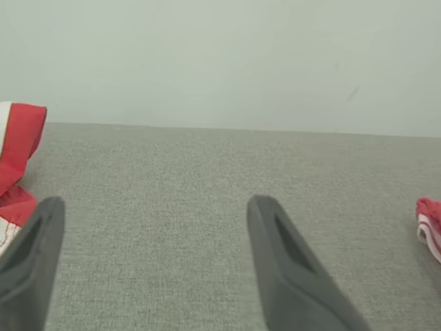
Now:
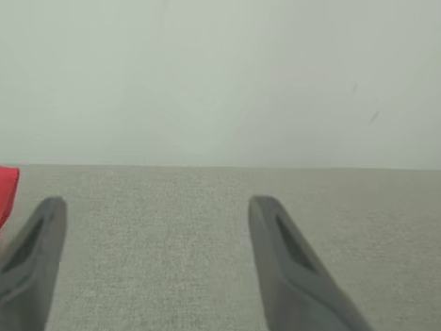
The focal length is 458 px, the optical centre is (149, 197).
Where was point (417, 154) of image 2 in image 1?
[392, 127]
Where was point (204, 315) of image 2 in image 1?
[191, 223]
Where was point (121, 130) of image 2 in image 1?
[126, 99]
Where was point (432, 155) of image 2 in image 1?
[405, 128]
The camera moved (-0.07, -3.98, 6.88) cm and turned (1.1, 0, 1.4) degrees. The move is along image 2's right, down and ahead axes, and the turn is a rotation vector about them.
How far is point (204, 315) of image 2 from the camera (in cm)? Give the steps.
In image 1: (191, 223)
Lens distortion: small
With the camera's turn undone = (191, 223) rotated by (-1.1, 0, -1.4) degrees = (192, 231)
Shift in y = 231 − 315 = -84 px
Pixels from centre = 231 − 197 = 34 px
Depth = (focal length × move down − pixels from centre × move ahead) ÷ shift = (458 × (-3.98) − 34 × 6.88) ÷ (-84) = (-1822.84 − 233.92) ÷ (-84) = -2056.76 ÷ (-84) = 24.5 cm
